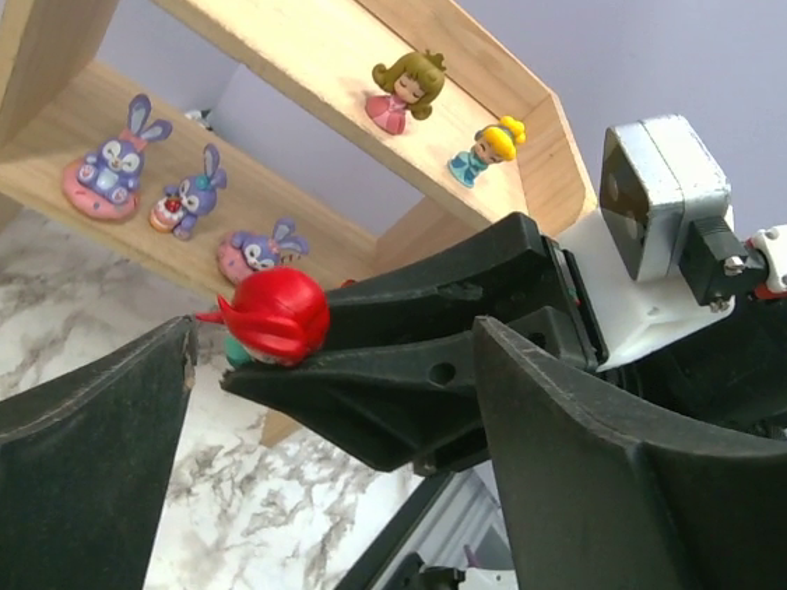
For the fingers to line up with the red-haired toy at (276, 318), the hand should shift 1.9 centimeters left.
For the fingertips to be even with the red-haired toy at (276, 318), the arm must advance 1.8 centimeters.
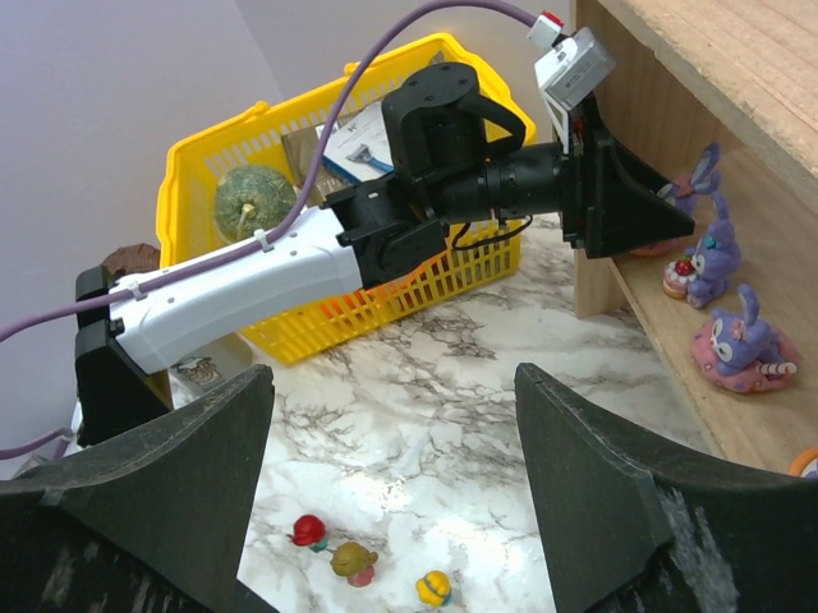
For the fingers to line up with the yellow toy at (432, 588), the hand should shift 2.6 centimeters right.
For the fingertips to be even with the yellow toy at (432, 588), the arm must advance 2.1 centimeters.
